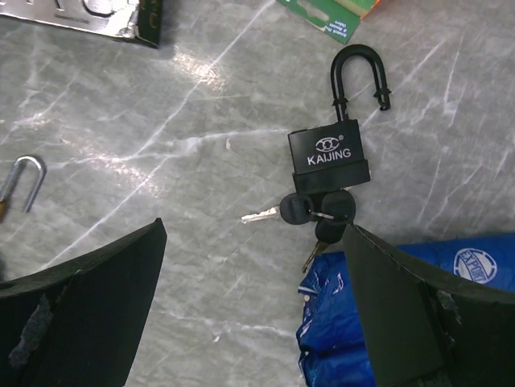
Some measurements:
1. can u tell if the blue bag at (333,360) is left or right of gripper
Right
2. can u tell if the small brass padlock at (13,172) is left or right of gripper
Left
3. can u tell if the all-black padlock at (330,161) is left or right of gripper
Right
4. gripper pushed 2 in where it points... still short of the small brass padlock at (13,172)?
Yes
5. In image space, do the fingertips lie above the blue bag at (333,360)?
Yes
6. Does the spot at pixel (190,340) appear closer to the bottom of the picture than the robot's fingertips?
Yes
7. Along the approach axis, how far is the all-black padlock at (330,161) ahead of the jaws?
0.086 m
